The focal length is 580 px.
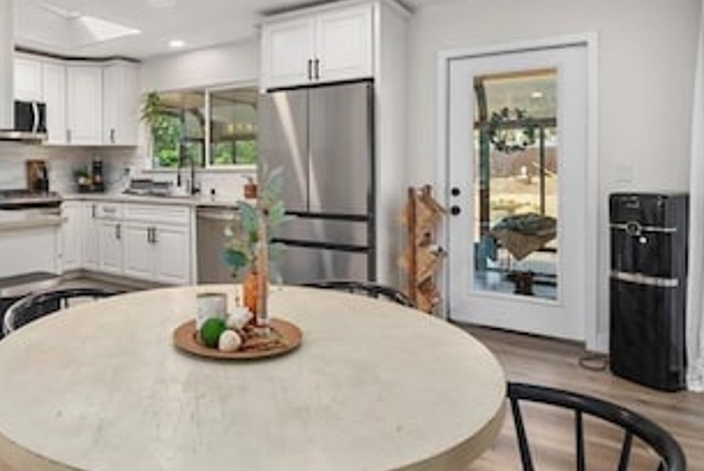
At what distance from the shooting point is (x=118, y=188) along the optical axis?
5990 mm

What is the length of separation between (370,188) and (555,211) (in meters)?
1.19

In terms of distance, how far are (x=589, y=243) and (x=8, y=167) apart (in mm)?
4764

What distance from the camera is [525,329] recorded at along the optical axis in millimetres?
4330

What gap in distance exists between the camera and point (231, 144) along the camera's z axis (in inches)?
218

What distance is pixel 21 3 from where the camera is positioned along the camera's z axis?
3.64 metres

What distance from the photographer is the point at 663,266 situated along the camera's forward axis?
3.51 meters

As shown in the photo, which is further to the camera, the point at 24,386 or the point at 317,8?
the point at 317,8

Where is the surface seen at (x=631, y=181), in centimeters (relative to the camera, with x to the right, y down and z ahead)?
(161, -36, 392)

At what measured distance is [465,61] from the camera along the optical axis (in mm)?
4268

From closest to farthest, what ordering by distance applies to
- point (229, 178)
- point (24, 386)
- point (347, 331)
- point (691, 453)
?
point (24, 386), point (347, 331), point (691, 453), point (229, 178)

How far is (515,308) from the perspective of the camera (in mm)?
4347

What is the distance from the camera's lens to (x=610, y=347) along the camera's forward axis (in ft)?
12.2

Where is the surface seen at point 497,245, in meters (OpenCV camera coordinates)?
(0.94, 0.04, 4.36)

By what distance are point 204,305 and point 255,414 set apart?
416 millimetres

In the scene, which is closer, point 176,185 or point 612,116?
point 612,116

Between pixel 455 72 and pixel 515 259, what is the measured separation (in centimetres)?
137

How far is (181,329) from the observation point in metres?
1.49

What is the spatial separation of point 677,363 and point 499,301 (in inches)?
44.1

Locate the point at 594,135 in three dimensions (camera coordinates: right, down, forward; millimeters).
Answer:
(1434, -654, 3940)

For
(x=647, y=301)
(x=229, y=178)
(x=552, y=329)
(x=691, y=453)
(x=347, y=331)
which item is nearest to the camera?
(x=347, y=331)

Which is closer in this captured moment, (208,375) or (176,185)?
(208,375)

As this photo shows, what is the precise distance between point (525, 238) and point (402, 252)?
80cm
